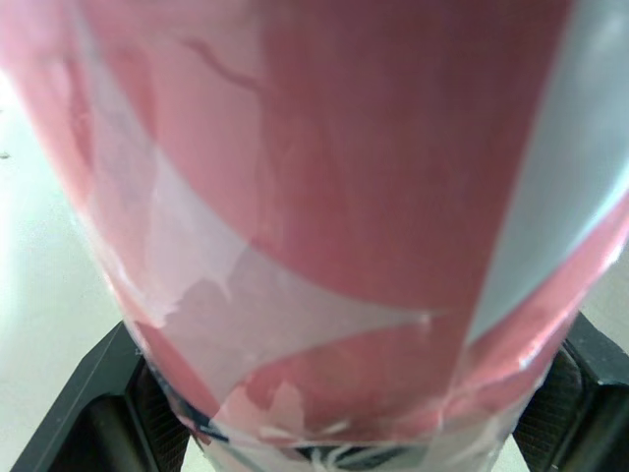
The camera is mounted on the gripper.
[request] Give the depth of the point at column 150, row 446 relative to the camera.
[reply] 6.5 cm
[request] Camera distance of the point at column 76, row 429?
[reply] 5.4 cm
[request] Tell me the distance from the viewpoint to the point at column 244, row 124.
[reply] 4.3 cm
[request] The point at column 138, row 445 or the point at column 282, row 198: which one is farther away from the camera?
[reply] the point at column 138, row 445
[request] In this picture, how far from the camera is the point at column 388, row 112?
[reply] 4.3 cm
[request] Can you tell how far the point at column 138, row 404 is from the camera?
[reply] 6.1 cm
